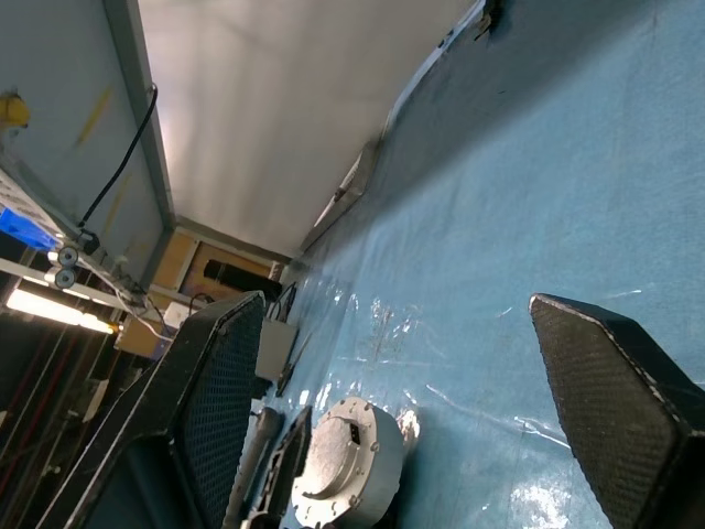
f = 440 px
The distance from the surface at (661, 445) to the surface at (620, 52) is 285 millimeters.
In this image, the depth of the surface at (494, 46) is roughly 468 millimeters.
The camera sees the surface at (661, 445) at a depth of 61 millimeters.
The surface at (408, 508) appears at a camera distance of 298 millimeters.
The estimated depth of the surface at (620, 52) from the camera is 263 millimeters.
